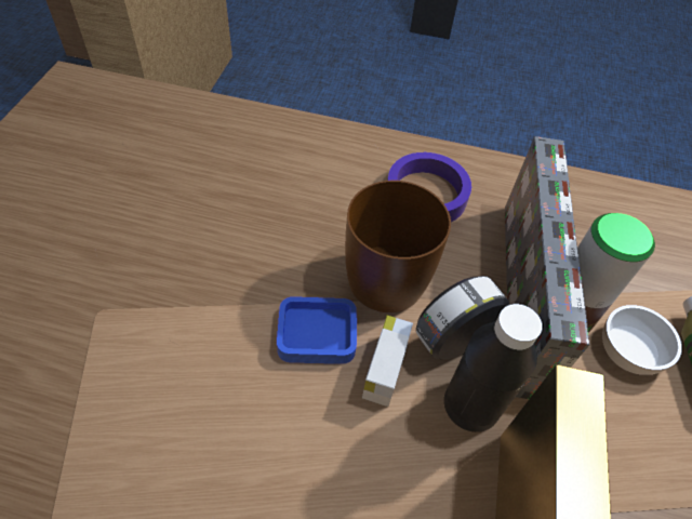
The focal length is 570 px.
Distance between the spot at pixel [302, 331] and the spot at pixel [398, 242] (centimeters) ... 14.5 cm
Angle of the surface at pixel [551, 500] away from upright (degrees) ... 2°
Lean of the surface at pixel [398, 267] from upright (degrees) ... 0°
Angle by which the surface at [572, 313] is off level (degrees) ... 0°
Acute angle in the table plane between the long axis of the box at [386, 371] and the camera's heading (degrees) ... 13°
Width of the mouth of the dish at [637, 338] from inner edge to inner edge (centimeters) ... 6.4 cm
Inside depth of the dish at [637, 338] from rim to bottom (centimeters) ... 2.4 cm
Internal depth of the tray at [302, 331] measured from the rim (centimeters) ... 1.3 cm
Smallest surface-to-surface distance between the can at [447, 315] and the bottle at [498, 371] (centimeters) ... 1.8 cm
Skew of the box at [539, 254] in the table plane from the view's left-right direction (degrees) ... 82°
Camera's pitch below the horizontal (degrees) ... 53°
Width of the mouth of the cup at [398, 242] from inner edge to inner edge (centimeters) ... 9.2 cm
